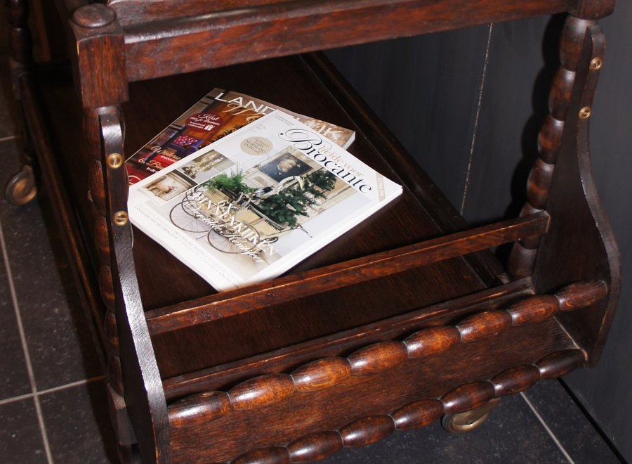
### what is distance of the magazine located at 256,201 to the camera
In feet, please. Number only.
4.8

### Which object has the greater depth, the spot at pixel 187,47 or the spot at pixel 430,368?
spot at pixel 430,368

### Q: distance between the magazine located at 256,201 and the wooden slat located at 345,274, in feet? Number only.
0.8

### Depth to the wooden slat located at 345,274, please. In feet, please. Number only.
4.1

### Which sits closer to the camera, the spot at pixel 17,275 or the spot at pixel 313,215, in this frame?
spot at pixel 313,215

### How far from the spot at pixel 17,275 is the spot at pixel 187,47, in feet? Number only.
2.6

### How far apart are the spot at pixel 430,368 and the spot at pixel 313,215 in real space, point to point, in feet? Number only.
0.8

